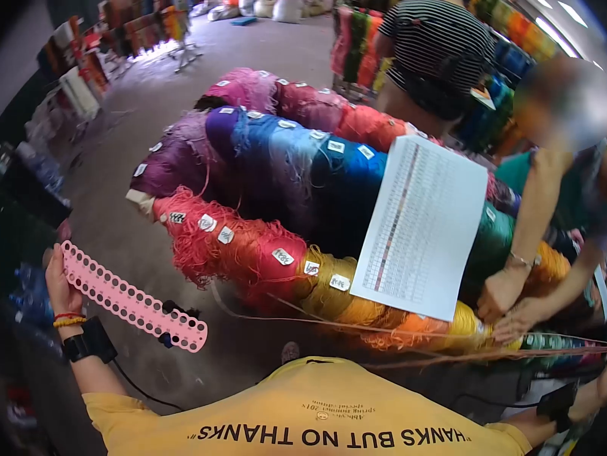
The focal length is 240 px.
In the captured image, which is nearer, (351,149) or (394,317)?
(394,317)

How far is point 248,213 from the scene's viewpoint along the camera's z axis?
1.992 feet

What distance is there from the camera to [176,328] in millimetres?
300

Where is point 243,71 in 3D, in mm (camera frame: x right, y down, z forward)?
(-156, -408, 495)

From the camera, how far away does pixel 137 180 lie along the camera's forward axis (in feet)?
1.12

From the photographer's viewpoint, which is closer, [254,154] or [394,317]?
[394,317]

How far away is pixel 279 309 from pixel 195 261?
0.60 m

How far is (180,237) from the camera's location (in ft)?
1.18

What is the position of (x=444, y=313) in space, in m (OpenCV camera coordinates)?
(0.250, 0.150, 0.341)

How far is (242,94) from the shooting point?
49.5 centimetres

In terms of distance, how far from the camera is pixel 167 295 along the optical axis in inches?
49.34

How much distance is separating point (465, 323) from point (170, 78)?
3.12 metres

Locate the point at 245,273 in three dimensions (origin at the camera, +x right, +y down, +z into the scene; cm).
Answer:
(-9.7, 7.5, 38.0)

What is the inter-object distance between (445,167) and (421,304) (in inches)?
9.68

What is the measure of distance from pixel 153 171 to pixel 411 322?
20.62 inches

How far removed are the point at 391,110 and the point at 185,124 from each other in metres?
0.81

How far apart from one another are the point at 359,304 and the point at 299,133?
0.31 m

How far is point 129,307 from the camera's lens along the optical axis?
10.43 inches

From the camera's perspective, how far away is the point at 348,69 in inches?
55.96

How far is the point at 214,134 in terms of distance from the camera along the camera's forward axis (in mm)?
414
